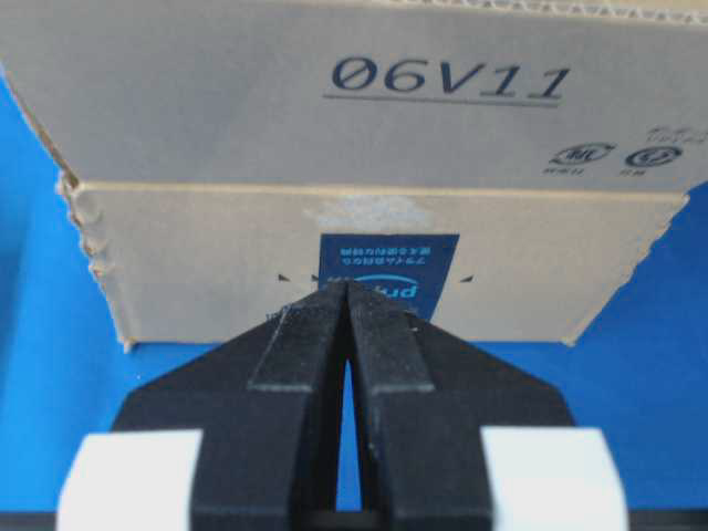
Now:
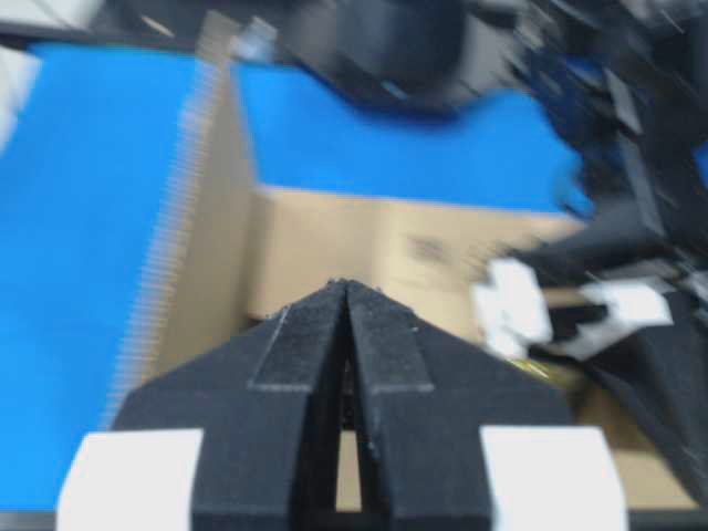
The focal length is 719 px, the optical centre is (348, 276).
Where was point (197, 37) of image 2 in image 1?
out of view
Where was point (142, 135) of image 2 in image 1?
out of view
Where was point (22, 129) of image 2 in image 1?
out of view
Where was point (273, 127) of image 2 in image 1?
out of view
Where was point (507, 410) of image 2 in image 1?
on the gripper
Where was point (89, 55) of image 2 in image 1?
out of view
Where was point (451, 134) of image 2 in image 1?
out of view
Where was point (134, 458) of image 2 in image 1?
on the gripper
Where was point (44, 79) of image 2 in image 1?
out of view
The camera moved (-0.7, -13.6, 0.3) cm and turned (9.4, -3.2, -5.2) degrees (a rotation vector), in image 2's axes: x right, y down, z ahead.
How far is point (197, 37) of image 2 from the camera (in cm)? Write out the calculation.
In image 1: out of view, so can't triangulate
Estimated depth ≈ 74.8 cm
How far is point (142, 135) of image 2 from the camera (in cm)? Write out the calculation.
In image 1: out of view, so can't triangulate
Estimated depth ≈ 62.0 cm
